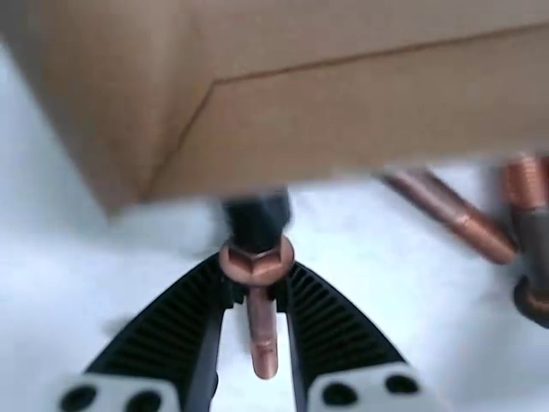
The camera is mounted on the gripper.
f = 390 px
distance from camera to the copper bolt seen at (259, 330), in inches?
5.0in.
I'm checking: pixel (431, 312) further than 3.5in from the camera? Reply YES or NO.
YES.
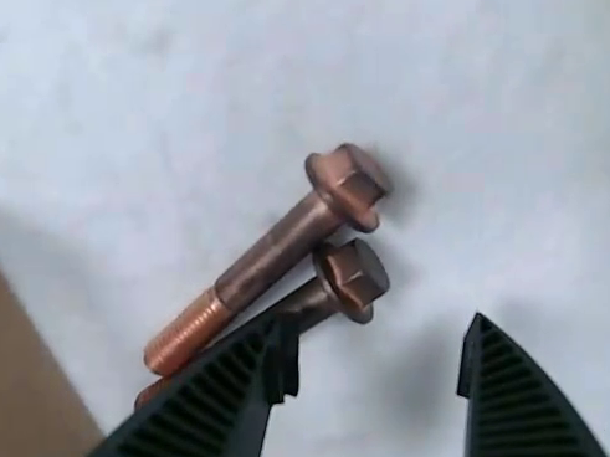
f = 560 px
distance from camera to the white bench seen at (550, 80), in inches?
4.6in.
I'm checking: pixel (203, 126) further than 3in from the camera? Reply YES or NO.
YES.
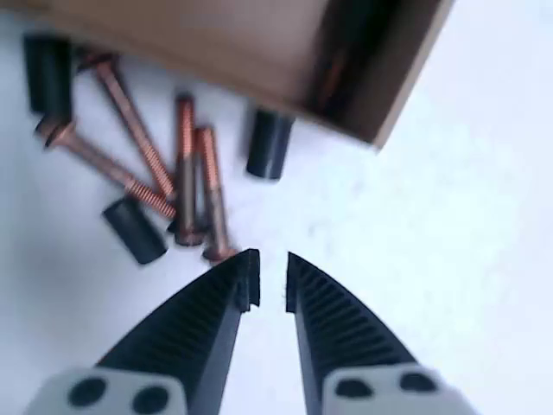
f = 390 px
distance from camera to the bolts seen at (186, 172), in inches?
7.4in.
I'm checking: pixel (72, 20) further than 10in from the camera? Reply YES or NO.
NO.
